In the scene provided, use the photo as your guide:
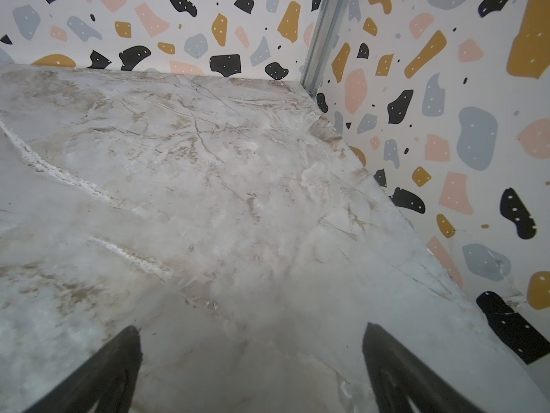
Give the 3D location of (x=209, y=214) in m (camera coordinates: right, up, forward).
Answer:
(-0.060, -0.007, 0.205)

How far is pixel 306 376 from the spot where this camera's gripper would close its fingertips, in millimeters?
77

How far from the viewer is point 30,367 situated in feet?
0.374

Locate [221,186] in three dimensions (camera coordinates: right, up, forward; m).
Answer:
(-0.054, 0.019, 0.229)

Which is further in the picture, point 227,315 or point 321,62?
point 321,62

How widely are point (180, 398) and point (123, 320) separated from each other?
5.6 cm

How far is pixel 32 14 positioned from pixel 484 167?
0.576m

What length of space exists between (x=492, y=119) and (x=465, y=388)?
0.732ft

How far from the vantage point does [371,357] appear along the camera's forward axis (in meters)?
0.095

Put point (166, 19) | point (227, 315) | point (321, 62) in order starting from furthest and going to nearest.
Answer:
point (321, 62) > point (166, 19) > point (227, 315)

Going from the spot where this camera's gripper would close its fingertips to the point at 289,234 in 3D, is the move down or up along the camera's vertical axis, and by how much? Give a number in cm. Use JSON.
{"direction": "up", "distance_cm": 2.6}

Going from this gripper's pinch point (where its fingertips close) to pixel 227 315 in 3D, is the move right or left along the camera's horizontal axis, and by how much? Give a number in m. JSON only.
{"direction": "left", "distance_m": 0.025}

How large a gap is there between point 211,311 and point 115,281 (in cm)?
6.9

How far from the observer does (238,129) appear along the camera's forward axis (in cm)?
29.7

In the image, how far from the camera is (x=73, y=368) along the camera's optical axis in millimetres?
119

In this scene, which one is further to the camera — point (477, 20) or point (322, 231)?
point (477, 20)

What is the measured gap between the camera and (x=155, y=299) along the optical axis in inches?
5.94

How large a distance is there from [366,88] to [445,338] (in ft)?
1.059

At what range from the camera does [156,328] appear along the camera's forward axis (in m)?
0.141

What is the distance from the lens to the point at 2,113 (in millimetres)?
216

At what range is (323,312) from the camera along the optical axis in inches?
6.95

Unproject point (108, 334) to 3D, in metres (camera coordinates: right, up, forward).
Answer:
(-0.101, -0.072, 0.132)

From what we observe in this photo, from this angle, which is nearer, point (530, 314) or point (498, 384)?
point (498, 384)

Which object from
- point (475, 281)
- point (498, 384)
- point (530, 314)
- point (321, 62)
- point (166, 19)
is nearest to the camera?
point (498, 384)

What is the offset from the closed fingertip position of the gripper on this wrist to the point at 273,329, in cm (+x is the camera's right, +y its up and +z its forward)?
(0.6, -2.8, 6.5)

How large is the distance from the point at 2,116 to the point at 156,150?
0.160 metres

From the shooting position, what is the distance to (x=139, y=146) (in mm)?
236
